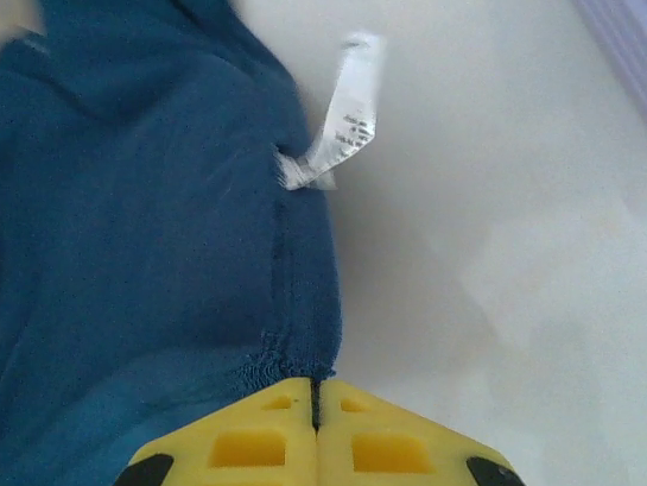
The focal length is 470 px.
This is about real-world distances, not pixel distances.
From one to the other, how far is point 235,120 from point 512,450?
0.270m

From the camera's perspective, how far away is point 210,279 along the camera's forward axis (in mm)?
306

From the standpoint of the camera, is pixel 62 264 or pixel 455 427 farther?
pixel 62 264

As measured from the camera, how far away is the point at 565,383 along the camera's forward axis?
9.50 inches

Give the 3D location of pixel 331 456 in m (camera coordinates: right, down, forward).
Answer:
(0.001, 0.029, 0.064)

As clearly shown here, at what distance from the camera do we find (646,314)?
232 millimetres

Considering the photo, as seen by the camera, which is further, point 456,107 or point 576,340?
point 456,107

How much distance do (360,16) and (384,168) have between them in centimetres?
11.9

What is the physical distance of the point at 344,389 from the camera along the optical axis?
87 millimetres

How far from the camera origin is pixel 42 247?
41.4 centimetres

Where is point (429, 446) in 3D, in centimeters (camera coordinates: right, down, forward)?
(1.5, 2.9, 6.7)

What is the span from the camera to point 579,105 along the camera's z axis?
261 millimetres

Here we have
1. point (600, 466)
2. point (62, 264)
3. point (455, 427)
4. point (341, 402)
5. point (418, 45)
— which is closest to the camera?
point (341, 402)

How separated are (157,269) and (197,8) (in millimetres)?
223

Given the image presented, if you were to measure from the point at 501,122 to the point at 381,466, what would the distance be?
250 mm

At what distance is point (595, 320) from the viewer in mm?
241

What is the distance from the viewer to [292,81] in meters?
0.346
